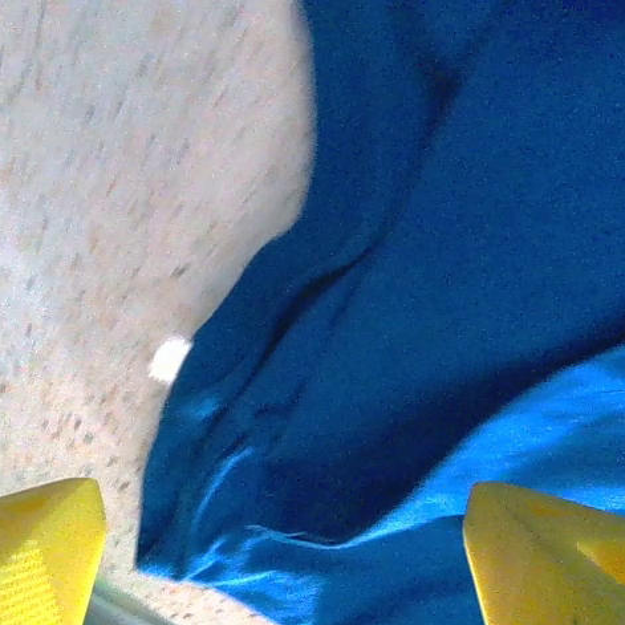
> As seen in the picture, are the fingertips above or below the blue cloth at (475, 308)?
Below.
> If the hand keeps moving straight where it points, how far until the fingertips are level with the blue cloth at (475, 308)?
0.070 meters.
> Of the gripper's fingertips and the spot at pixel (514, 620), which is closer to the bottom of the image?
The spot at pixel (514, 620).
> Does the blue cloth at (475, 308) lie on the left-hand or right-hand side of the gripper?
Right.
